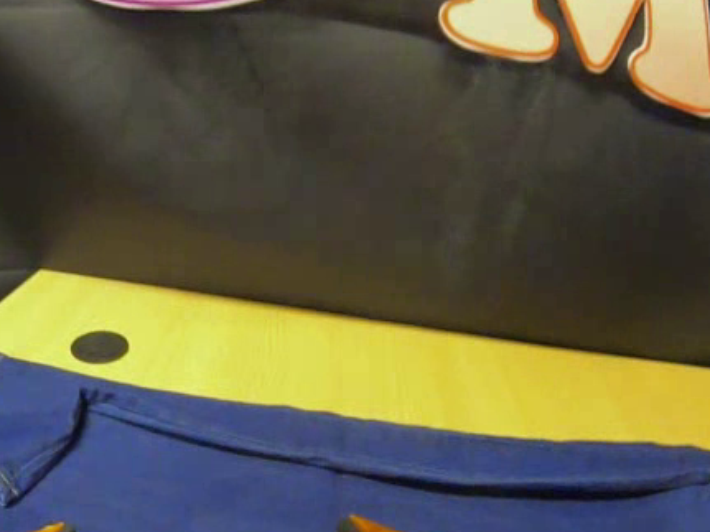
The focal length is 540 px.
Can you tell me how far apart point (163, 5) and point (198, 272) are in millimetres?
317

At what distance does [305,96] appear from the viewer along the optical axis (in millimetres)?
456

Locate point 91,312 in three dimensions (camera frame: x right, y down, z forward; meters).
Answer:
(-0.282, 0.054, 0.514)

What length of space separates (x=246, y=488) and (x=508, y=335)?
0.37 m

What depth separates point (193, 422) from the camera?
378 millimetres

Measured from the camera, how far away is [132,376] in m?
0.43

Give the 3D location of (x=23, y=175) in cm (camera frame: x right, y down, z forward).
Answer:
(-34.7, -12.1, 47.8)

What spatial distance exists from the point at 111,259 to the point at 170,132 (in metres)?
0.18

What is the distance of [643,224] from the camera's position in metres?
0.52

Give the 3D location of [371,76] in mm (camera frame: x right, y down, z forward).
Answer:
(23, -191, 448)

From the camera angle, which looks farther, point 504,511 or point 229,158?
point 229,158

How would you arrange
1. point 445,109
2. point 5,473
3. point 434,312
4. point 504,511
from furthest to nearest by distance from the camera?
1. point 434,312
2. point 445,109
3. point 504,511
4. point 5,473

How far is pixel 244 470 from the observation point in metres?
0.35

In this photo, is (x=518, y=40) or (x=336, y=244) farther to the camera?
(x=336, y=244)

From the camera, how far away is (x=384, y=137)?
1.566 ft

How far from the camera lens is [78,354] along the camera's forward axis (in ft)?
1.45

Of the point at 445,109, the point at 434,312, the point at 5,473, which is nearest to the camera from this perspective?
the point at 5,473

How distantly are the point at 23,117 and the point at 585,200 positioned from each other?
58.0 cm

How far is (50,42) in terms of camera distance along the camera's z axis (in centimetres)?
41.0

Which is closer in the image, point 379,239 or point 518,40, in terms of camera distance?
point 518,40

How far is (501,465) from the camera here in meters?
0.39

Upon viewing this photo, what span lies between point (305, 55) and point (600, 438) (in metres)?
0.50

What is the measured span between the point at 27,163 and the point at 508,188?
0.49 m
